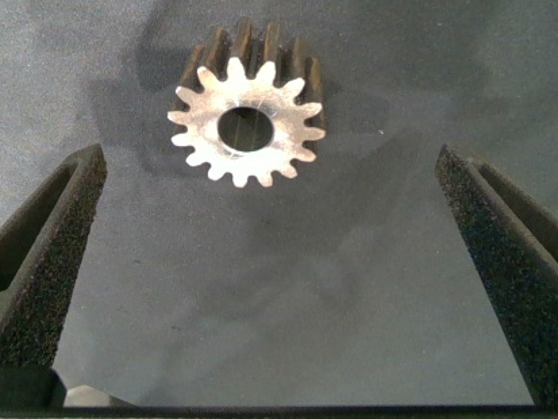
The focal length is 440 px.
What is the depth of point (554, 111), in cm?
13.4
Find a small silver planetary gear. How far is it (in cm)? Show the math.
Position in the image: (226, 122)
Edge pixels: (182, 76), (324, 135)
Size in the image = √((324 - 182)² + (135 - 76)²) = 154 px
Actual size ≈ 4.1 cm
Distance from the camera = focal length · actual size / size in the image = 440 · 4.1 / 154 = 11.7 cm
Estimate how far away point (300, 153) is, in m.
0.122
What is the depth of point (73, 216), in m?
0.104
